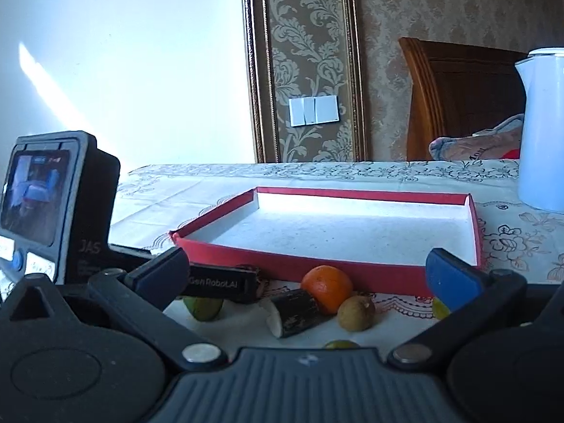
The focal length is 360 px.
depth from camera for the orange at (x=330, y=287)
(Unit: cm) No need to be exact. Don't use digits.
twenty-seven centimetres
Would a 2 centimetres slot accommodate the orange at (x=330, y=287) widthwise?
no
